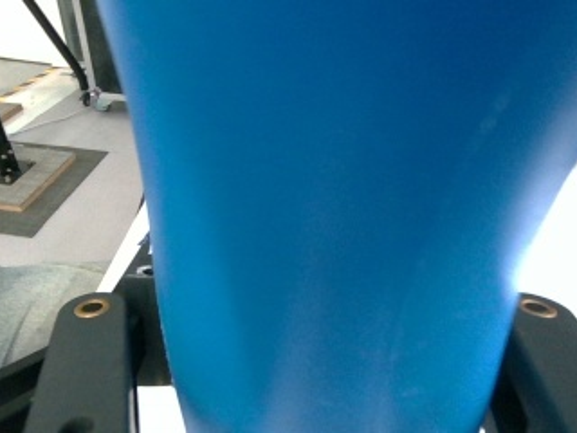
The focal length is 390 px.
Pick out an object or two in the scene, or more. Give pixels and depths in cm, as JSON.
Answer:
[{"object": "bottle", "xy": [339, 181], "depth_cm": 4.3}]

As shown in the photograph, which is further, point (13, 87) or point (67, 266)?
point (13, 87)

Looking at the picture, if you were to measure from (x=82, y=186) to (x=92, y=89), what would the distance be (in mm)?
789

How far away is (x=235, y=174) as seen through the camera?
1.74 inches

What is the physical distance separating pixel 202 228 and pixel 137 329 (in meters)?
0.040

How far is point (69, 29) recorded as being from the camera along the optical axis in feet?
6.812

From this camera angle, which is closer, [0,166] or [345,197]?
[345,197]

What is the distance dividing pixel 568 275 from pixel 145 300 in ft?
1.283

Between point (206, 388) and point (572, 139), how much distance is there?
0.062 metres

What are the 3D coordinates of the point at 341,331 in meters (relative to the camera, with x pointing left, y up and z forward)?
(-0.007, -0.015, 0.054)

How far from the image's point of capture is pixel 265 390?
0.061 metres

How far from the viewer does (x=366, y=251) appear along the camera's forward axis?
0.047 m

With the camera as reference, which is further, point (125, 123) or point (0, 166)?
point (125, 123)

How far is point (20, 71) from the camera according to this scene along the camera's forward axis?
7.995 feet

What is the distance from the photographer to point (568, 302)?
1.093 feet

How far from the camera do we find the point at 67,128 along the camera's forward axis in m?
1.841

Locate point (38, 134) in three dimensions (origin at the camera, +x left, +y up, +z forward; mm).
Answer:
(1198, 395, 1769)

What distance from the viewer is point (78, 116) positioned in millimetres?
1959
